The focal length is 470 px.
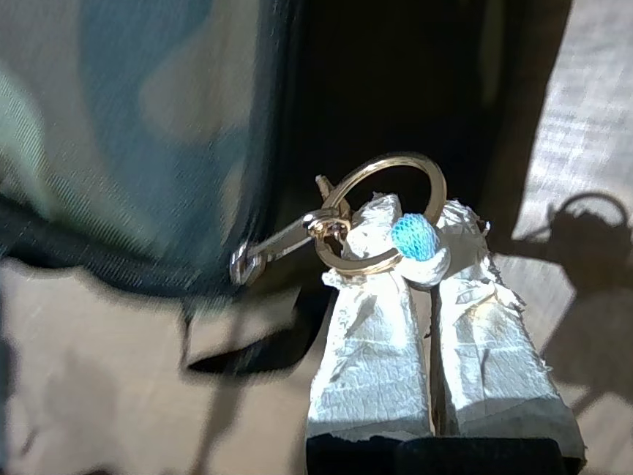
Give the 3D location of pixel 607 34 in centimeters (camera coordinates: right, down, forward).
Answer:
(14.0, -9.8, 21.1)

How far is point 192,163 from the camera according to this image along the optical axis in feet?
0.50

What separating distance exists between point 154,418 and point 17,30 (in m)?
0.35

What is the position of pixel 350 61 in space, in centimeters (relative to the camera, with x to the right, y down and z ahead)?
(1.1, -5.2, 14.1)

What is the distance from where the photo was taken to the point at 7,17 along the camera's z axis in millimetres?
201

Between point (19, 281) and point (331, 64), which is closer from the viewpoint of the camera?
point (331, 64)

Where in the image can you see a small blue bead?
(414, 236)

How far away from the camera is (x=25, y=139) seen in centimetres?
20.0

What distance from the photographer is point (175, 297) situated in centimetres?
15.9

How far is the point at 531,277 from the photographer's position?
241 millimetres

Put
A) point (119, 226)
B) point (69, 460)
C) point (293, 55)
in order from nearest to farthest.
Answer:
point (293, 55)
point (119, 226)
point (69, 460)

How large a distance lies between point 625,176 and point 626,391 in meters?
0.11

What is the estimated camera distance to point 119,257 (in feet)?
0.57

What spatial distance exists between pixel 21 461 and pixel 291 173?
26.29 inches

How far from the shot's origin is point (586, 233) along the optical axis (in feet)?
0.73

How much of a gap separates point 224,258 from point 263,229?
1.8cm

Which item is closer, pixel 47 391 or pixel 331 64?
pixel 331 64

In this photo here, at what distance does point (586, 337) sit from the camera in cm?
22.6
